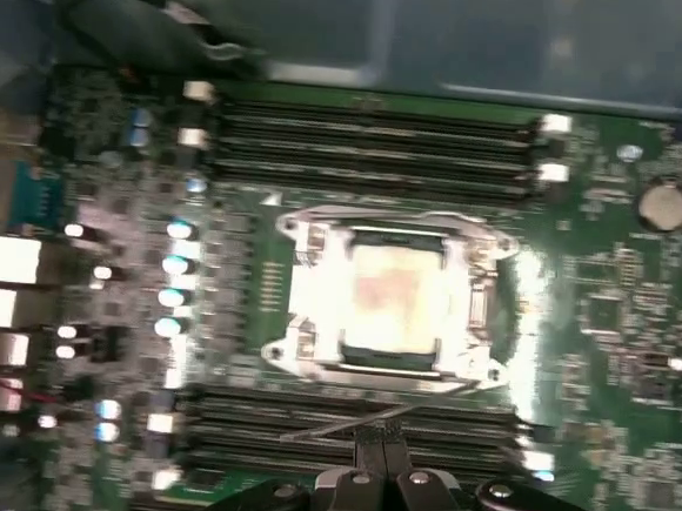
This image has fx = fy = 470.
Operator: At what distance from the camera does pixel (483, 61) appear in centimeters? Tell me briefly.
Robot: The distance between the lens and pixel (483, 61) is 17.8 centimetres.
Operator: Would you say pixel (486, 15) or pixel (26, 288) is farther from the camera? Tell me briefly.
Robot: Of pixel (486, 15) and pixel (26, 288), the one farther from the camera is pixel (26, 288).
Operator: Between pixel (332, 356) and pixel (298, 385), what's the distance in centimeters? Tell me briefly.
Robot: In the real scene, pixel (332, 356) and pixel (298, 385) are separated by 2.0 centimetres, point to point.
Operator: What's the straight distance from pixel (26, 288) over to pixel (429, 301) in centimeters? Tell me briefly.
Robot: The real-world distance between pixel (26, 288) and pixel (429, 301) is approximately 16.0 centimetres.
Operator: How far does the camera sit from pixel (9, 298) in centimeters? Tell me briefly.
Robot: In this image, the depth of pixel (9, 298) is roughly 17.6 centimetres.
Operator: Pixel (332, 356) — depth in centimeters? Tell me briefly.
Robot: The depth of pixel (332, 356) is 19.3 centimetres.
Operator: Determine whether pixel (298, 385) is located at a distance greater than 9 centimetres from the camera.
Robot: Yes
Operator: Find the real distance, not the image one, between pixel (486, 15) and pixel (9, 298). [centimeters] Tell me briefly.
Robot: Pixel (486, 15) and pixel (9, 298) are 19.7 centimetres apart.
